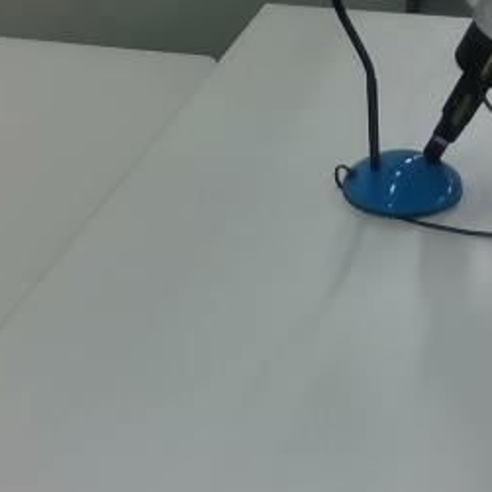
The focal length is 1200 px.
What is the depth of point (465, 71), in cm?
129.2
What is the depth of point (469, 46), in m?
1.279
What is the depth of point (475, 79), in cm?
128.9
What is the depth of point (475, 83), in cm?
129.1
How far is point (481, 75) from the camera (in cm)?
128.3
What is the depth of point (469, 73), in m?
1.289
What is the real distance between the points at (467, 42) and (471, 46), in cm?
0.7
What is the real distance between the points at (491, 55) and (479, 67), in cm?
1.7
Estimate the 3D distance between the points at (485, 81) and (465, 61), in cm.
3.0
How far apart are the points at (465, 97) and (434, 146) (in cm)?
9.3
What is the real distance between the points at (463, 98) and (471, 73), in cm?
3.1
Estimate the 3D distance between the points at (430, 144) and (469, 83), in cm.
11.5
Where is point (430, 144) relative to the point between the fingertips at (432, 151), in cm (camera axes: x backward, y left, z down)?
1.4, 0.5, -0.7
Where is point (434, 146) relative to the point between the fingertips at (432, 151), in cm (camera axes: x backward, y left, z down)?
2.3, 0.2, -0.3
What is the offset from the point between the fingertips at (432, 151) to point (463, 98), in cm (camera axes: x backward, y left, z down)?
10.3, -1.4, -4.3
